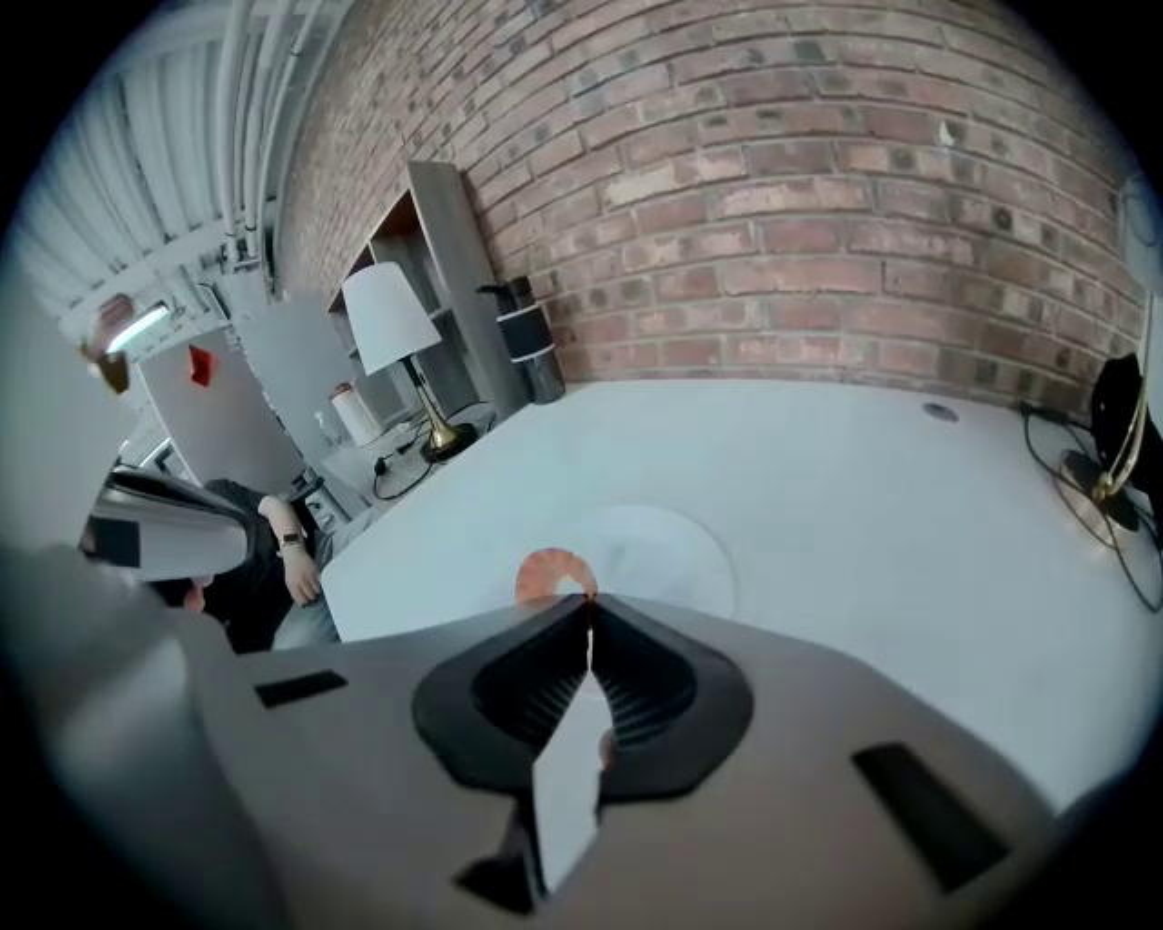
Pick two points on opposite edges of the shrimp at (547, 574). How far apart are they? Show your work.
Real size ≈ 3.5 cm
Opposite edges: (516, 578), (590, 570)
Apparent size = sqrt((590 - 516)^2 + (578 - 570)^2) = 74 px
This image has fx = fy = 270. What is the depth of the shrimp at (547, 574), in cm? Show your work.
Depth = focal length * real size / apparent size = 270 * 3.5 / 74 = 12.8 cm
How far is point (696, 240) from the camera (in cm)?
33.4
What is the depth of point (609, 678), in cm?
9.0
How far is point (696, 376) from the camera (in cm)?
46.9
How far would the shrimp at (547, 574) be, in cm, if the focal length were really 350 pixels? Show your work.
Depth = focal length * real size / apparent size = 350 * 3.5 / 74 = 16.6 cm
